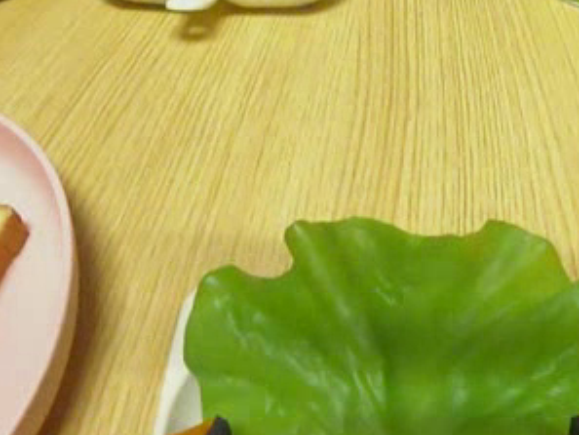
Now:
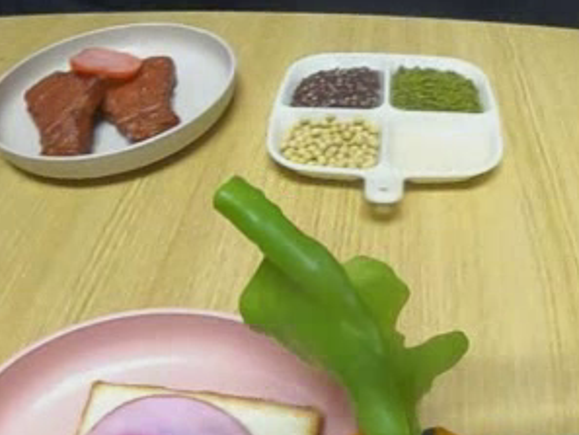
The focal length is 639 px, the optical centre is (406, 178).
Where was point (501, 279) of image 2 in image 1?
[307, 99]
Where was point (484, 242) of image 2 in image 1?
[300, 63]
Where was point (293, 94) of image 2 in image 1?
out of view
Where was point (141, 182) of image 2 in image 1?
out of view
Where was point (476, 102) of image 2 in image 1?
out of view
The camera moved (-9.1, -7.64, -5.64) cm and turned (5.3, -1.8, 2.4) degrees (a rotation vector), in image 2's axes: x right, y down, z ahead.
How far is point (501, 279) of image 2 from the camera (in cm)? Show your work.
Same point in image 1: (307, 99)
Lens distortion: too large to triangulate
Estimated depth ≈ 34.7 cm
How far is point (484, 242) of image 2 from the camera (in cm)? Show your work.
Same point in image 1: (300, 63)
Lens distortion: too large to triangulate
Estimated depth ≈ 37.1 cm
